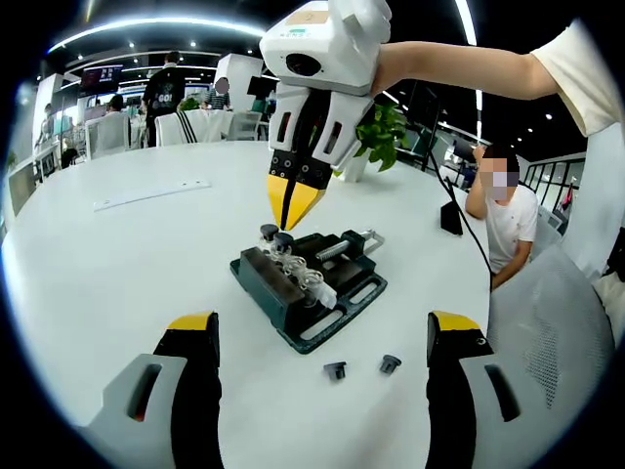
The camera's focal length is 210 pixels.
**Question:** From the camera's point of view, is the surface at (145, 221) or the surface at (260, 285) farther away? Tell me briefly.
**Answer:** The surface at (145, 221) is farther.

**Question:** i need the depth for the surface at (235, 148)
Tell me briefly.
**Answer:** About 85.1 centimetres from the camera.

**Question:** The surface at (263, 310) or the surface at (221, 103): which one is farther away from the camera? Tell me briefly.
**Answer:** It would be the surface at (221, 103).

